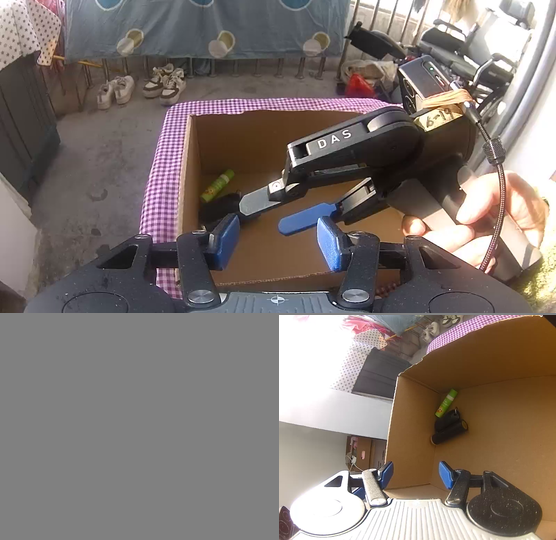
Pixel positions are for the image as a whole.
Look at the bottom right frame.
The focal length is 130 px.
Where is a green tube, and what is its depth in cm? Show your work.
Location: (446, 403)
Opposite edges: (437, 417), (455, 390)
Span in pixels = sqrt((455 - 437)^2 + (417 - 390)^2) = 32 px
Actual span ≈ 6.4 cm
Distance = focal length * actual span / span in pixels = 130 * 6.4 / 32 = 26.0 cm
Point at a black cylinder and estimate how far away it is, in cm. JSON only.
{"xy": [449, 433], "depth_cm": 22.6}
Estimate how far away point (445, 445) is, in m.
0.246
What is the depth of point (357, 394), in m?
0.861
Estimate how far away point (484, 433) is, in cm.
18.3
